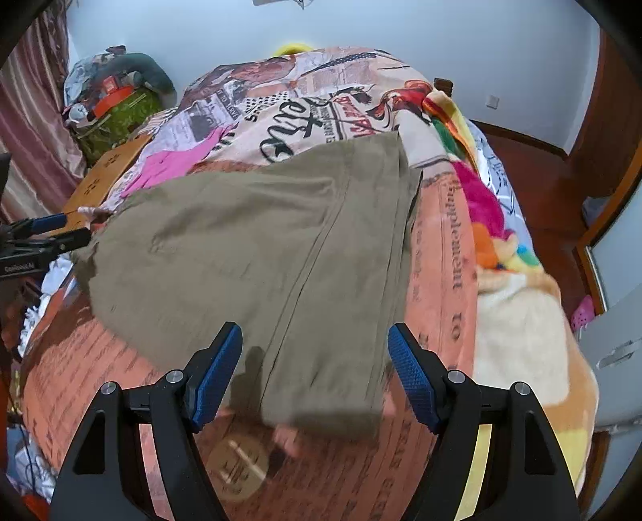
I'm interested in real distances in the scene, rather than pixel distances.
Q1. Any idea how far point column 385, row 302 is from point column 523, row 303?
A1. 133 mm

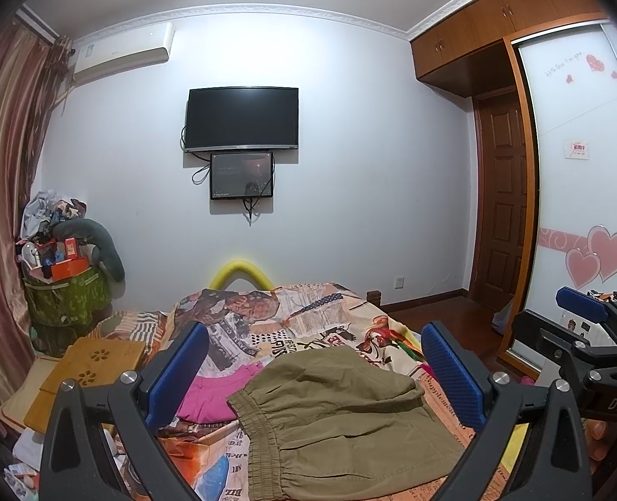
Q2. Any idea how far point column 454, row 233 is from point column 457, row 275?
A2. 451 mm

